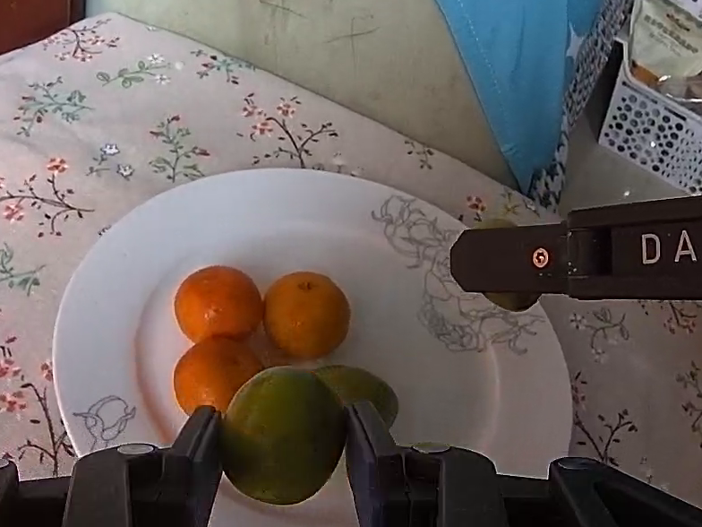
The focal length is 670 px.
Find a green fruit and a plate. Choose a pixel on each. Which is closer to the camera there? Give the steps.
Green fruit: at (283, 432), depth ≈ 14.1 cm
Plate: at (484, 410), depth ≈ 25.3 cm
Depths: 14.1 < 25.3
Answer: green fruit
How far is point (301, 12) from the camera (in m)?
0.373
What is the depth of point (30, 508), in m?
0.090
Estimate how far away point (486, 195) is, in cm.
35.1
